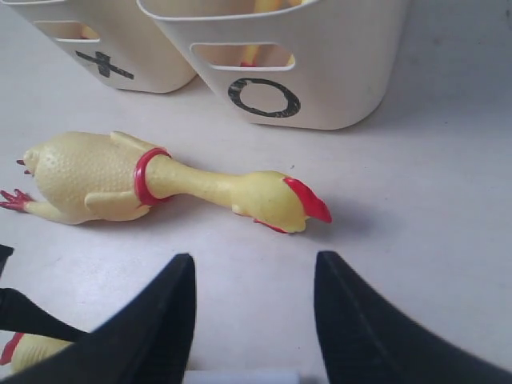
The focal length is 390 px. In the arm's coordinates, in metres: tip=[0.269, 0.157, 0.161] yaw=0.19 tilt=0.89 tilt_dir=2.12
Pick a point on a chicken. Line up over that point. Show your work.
Chicken: at (91, 176)
Spot straight below the gripper: (350, 332)
Error right in the image ≈ -0.201 m
Error up in the image ≈ 0.124 m
Image right, in the arm's axes = (cos(yaw), sin(yaw)) = (cos(0.19), sin(0.19)) = (0.982, 0.189)
Image up, in the arm's axes = (-sin(yaw), cos(yaw)) = (-0.189, 0.982)
Move = error right · image right + error up · image up = -0.201 · (0.982, 0.189) + 0.124 · (-0.189, 0.982) = (-0.221, 0.084) m
New position = tip + move = (0.269, 0.157) + (-0.221, 0.084) = (0.048, 0.241) m
Length of the move = √((-0.221)² + 0.084²) = 0.236 m
Lined up before the move (within 0.02 m)? 0.236 ≥ 0.02, so no
